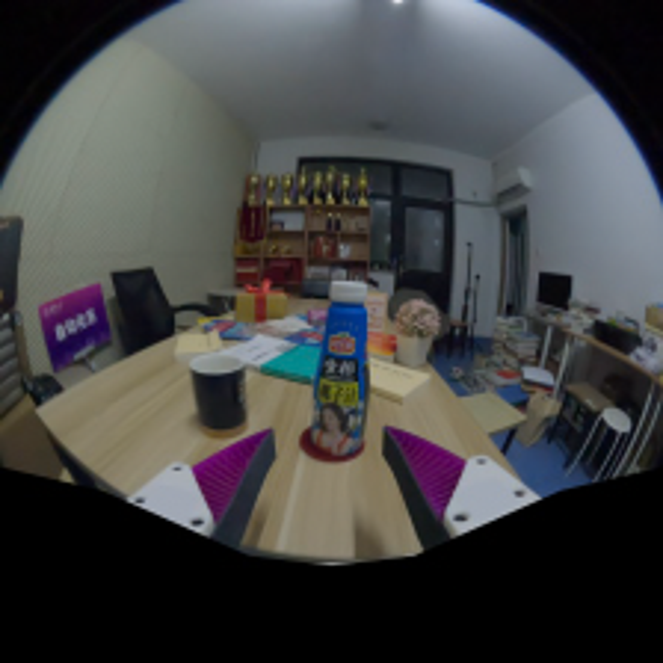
Q: Which way must the tall bottle seen at (x=344, y=377) move to reach the dark cup seen at (x=217, y=392), left or right?
A: left
Q: Is the tall bottle seen at (x=344, y=377) too wide relative to a 10 cm gripper opening? (yes/no)
A: no
